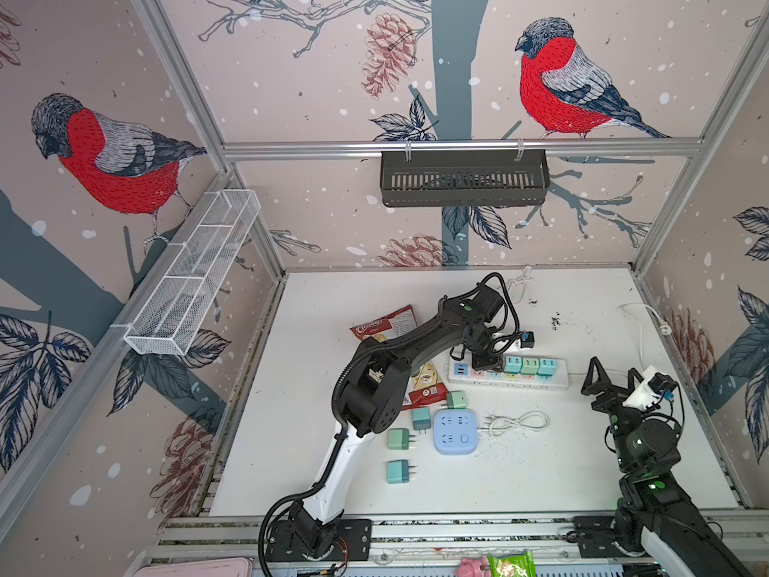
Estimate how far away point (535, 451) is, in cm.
86.7
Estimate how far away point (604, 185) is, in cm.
105.5
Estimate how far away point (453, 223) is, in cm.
116.1
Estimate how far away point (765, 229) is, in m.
0.755
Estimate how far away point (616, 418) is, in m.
0.709
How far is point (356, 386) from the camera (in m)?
0.588
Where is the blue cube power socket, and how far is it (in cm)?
(455, 433), 86.4 cm
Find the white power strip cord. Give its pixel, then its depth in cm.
(665, 329), 110.5 cm
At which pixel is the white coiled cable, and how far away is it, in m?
(533, 419), 0.908 m
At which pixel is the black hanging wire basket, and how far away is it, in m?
(408, 178), 0.956 m
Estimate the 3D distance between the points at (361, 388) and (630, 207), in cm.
93.8
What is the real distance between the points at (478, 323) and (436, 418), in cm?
28.4
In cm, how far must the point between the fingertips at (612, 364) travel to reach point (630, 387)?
6.4
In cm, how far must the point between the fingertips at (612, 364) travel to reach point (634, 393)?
10.7
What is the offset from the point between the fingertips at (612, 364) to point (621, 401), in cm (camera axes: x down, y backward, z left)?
5.3, 9.1, 2.5
